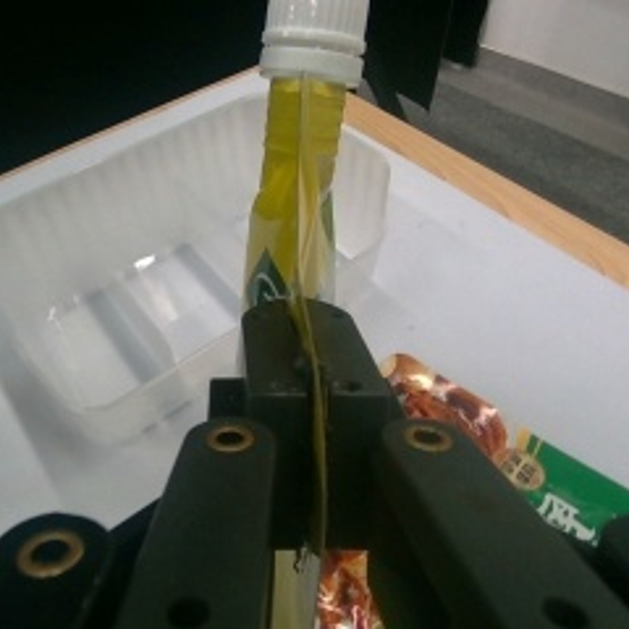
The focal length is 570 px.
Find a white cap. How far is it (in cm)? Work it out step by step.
Location: (315, 45)
Opposite edges: (266, 33), (362, 43)
Size in pixels = sqrt((362 - 266)**2 + (43 - 33)**2) = 97 px
Real size ~ 2.0 cm
Depth = focal length * real size / size in pixels = 570 * 2.0 / 97 = 11.8 cm
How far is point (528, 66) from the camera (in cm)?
165.9
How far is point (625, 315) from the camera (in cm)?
36.0
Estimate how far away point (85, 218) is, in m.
0.38
